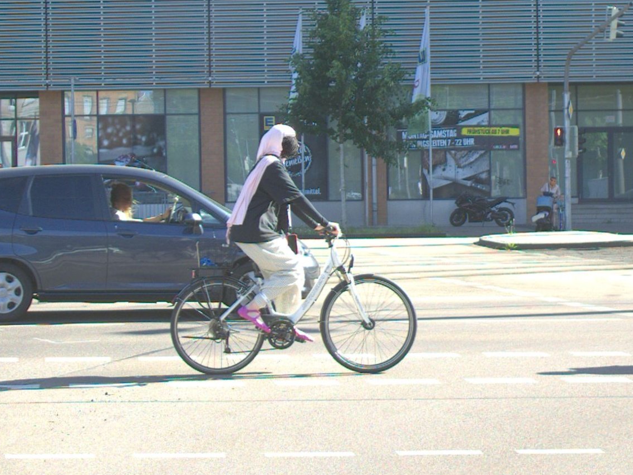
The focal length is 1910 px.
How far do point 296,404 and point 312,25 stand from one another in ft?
166

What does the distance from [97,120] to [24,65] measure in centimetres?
300

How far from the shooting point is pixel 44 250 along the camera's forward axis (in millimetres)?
18413

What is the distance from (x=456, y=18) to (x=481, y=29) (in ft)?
3.01

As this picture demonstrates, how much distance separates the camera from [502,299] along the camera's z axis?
21476 mm

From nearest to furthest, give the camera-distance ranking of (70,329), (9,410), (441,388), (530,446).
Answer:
(530,446) → (9,410) → (441,388) → (70,329)

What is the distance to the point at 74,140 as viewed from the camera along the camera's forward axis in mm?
63303

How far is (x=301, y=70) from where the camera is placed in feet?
205

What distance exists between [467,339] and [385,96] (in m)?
37.4

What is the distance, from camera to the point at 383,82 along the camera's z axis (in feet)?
175

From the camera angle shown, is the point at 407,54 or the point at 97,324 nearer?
the point at 97,324

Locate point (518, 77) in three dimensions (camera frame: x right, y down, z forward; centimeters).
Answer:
(657, -519, 6223)

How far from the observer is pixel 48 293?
18.4 meters

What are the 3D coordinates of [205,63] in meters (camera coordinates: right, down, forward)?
(-3.66, -5.67, 62.61)

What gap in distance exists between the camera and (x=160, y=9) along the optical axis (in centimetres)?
6253

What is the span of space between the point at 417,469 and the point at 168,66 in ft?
175

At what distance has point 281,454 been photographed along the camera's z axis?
10.5 meters

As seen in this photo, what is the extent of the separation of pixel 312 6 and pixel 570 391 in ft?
164

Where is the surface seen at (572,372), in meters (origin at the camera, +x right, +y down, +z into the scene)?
(1.89, 0.99, 14.14)

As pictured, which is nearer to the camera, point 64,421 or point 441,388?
point 64,421

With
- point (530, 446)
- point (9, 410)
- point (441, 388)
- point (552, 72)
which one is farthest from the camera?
point (552, 72)

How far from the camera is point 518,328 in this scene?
693 inches

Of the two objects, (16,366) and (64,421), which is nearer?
(64,421)
